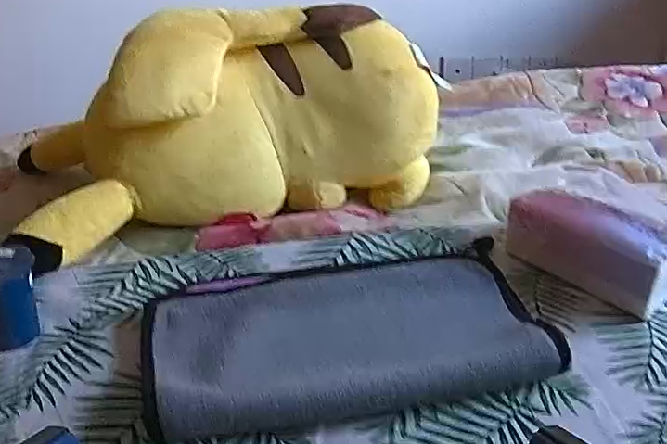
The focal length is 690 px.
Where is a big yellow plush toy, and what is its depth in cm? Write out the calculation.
Pixel: (216, 114)
Edge pixels: (196, 11), (232, 213)
Span in pixels = sqrt((232 - 196)**2 + (213 - 11)**2) = 205 px
Physical span ~ 21.0 cm
Distance = focal length * physical span / span in pixels = 690 * 21.0 / 205 = 70.7 cm
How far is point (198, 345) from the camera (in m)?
0.49
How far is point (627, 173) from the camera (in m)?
0.78
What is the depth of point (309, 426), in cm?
43.4
